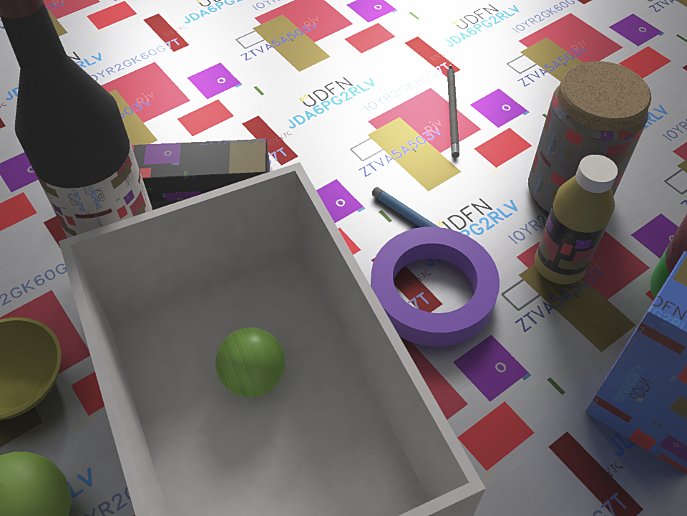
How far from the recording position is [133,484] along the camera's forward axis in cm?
45.3

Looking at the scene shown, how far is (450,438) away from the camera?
0.470 meters

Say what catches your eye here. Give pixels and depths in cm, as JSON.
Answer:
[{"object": "bottle", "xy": [577, 221], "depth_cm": 61.3}, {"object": "jar", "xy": [589, 125], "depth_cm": 63.0}]

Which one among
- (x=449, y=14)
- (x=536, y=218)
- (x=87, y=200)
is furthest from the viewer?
(x=449, y=14)

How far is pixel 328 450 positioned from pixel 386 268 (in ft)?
0.564

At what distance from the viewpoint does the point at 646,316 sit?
48.5 cm

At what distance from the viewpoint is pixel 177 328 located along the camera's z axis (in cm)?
65.4

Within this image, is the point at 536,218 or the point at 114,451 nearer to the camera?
the point at 114,451

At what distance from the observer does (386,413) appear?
1.962 ft

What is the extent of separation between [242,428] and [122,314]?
0.155 metres

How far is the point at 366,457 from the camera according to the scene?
0.583 meters

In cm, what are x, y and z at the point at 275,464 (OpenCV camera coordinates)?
(-5.3, 16.3, 58.0)

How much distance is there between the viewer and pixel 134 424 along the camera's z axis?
54.8cm

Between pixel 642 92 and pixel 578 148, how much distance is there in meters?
0.072

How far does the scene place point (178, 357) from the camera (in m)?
0.636

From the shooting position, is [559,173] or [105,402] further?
[559,173]

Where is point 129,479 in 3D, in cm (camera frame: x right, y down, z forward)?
(-13.2, 13.7, 45.5)

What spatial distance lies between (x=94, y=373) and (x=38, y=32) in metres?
0.291
